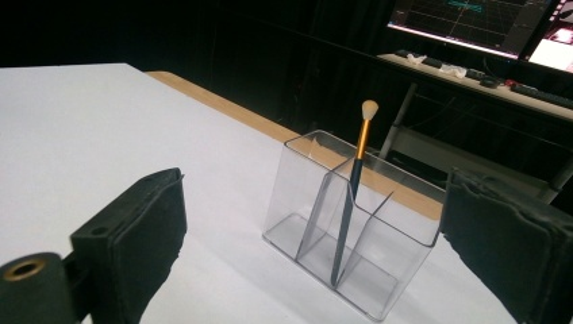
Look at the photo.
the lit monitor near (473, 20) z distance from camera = 4 feet
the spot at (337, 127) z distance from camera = 7 feet
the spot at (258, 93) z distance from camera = 5 feet
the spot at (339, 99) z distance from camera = 7 feet
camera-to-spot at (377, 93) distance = 6 feet
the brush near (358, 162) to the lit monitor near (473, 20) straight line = 5 feet
